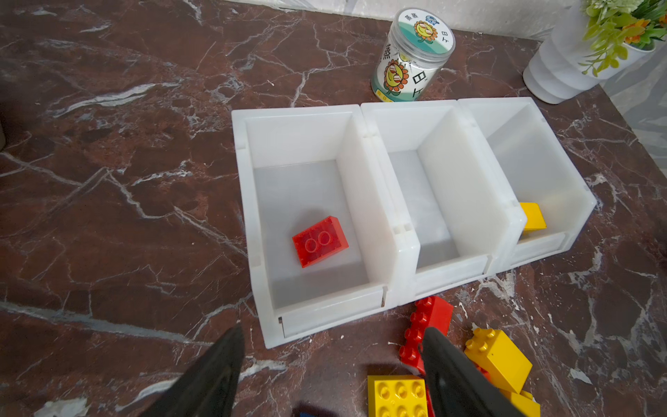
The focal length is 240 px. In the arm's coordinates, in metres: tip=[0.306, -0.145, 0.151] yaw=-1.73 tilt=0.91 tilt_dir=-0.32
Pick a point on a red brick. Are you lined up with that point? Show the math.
Red brick: pixel (319, 240)
Spot straight below the gripper: (302, 333)
Offset right in the image: about 0.014 m
Offset up in the image: about 0.076 m
Image right, in the arm's axes = (cos(yaw), sin(yaw)) = (cos(-1.73), sin(-1.73)) = (-0.159, -0.987)
Image up, in the arm's axes = (-sin(yaw), cos(yaw)) = (0.987, -0.159)
Move = offset right * image right + offset up * image up = 0.014 * (-0.159, -0.987) + 0.076 * (0.987, -0.159) = (0.073, -0.026) m
New position = tip + move = (0.306, -0.145) + (0.073, -0.026) = (0.379, -0.171) m
Distance to move = sqrt(0.073^2 + (-0.026)^2) = 0.077 m
Lined up (within 0.02 m)? 0.077 >= 0.02, so no
